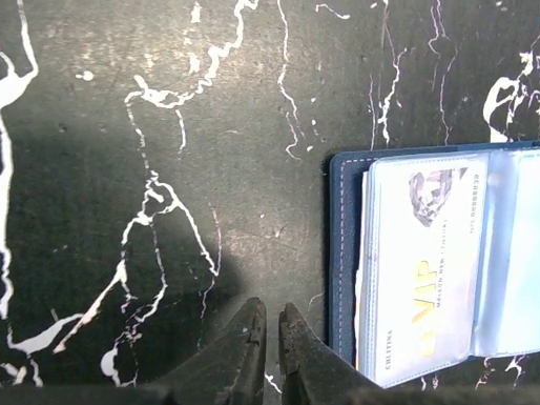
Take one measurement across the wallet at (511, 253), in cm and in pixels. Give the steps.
Physical size ≈ 9.9 cm
Opposite edges: (505, 143), (518, 354)
Size in the image = √((518 - 505)² + (354 - 143)²) = 211 px
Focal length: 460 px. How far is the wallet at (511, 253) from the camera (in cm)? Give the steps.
Distance from the camera = focal length × physical size / size in the image = 460 × 9.9 / 211 = 21.6 cm
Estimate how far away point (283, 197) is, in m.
0.165
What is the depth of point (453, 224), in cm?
18.5
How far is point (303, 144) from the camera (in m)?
0.163
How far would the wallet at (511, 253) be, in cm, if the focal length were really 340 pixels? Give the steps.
Distance from the camera = focal length × physical size / size in the image = 340 × 9.9 / 211 = 16.0 cm
